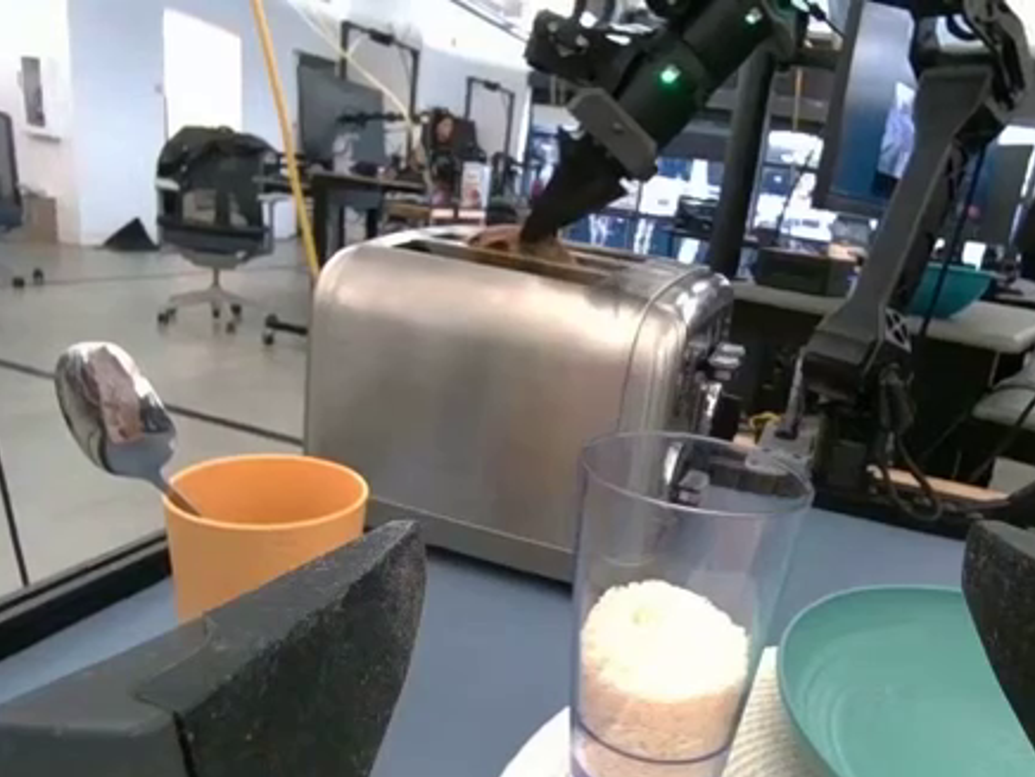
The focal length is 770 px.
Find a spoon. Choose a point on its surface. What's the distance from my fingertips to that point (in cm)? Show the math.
Where the fingertips would meet: at (697, 567), depth ~ 11.0 cm
Spoon: at (110, 417), depth ~ 28.4 cm
Forward = object depth - fingertip depth = 28.4 - 11.0 = 17.4 cm
Right of the fingertips ~ -20.2 cm
Down from the fingertips ~ -2.5 cm
Distance = sqrt(forward**2 + right**2 + down**2) = sqrt(17.4**2 + (-20.2)**2 + (-2.5)**2) = 26.8 cm
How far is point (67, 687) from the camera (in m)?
0.061
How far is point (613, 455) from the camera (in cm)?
30.5
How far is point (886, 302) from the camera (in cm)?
66.9
